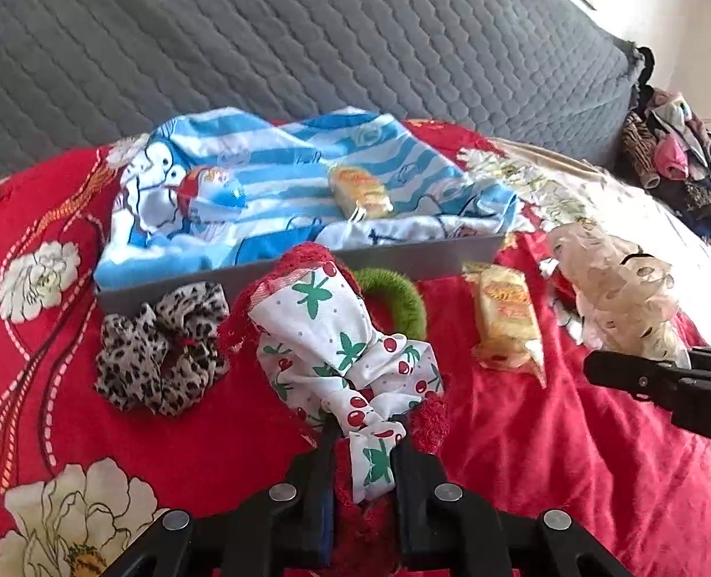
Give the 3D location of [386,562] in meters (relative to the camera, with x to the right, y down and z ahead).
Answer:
(0.008, 0.072, 0.072)

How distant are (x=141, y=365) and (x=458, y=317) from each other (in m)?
0.196

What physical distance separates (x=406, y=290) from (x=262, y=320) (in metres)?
0.131

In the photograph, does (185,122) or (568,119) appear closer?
(185,122)

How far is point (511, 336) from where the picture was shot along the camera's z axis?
19.5cm

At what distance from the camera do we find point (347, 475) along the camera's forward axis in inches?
3.15

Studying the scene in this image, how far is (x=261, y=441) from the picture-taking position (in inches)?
6.01

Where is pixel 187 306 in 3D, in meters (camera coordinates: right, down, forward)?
(-0.089, 0.008, 0.172)

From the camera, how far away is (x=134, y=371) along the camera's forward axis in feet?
0.459

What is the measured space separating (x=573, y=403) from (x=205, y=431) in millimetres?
217

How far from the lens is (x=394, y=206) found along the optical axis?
33.0 cm

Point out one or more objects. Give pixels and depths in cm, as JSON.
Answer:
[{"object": "leopard scrunchie", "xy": [164, 341], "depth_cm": 17.5}, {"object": "chocolate egg", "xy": [212, 193], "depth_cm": 25.3}, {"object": "green scrunchie", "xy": [404, 296], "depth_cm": 22.0}, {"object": "grey tray", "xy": [421, 264], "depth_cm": 25.2}, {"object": "yellow snack pack", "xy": [360, 190], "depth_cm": 28.7}, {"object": "grey quilted cushion", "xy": [260, 39], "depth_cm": 48.0}]

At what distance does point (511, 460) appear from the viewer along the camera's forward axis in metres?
0.157

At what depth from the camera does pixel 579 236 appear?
15.4cm

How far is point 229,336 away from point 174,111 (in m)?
0.556

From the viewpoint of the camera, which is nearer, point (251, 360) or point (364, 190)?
point (251, 360)

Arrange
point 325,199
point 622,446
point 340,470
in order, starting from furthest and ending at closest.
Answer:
1. point 325,199
2. point 622,446
3. point 340,470

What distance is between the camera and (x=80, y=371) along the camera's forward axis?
162mm
